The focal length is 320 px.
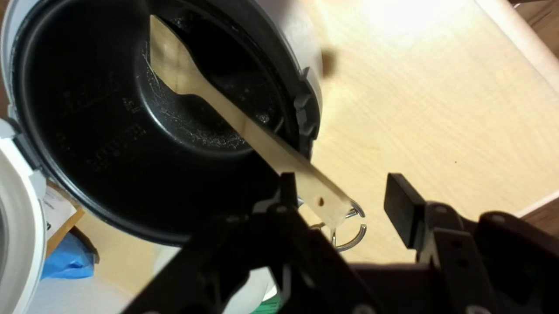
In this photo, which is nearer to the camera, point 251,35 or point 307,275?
point 307,275

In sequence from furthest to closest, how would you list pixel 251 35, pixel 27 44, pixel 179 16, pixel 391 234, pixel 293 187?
1. pixel 391 234
2. pixel 179 16
3. pixel 27 44
4. pixel 251 35
5. pixel 293 187

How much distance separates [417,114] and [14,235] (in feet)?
1.548

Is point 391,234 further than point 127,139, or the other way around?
point 391,234

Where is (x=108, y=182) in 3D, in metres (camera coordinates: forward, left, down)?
(0.335, 0.181, 0.026)

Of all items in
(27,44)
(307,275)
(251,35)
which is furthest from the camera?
(27,44)

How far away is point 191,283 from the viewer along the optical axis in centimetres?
8.6

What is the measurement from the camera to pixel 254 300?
48.8 cm

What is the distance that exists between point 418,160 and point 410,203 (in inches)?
14.83

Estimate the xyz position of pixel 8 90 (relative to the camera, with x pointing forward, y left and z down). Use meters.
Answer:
(0.258, 0.220, -0.055)

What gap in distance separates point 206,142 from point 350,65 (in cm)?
21.7

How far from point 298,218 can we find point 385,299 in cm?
4.4

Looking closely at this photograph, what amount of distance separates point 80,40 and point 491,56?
1.476 feet

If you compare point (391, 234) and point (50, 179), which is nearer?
point (50, 179)

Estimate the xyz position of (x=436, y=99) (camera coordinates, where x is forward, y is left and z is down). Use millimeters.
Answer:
(429, -207, -79)

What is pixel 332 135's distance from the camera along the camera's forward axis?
478 mm

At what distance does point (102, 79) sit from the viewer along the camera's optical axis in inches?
13.57

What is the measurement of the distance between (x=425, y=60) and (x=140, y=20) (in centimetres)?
33.9

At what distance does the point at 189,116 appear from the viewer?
0.411 meters

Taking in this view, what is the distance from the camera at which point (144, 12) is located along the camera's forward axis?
32.9 cm

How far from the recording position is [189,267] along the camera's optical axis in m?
0.092

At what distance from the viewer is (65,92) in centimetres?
29.9

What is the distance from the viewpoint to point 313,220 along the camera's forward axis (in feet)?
1.836
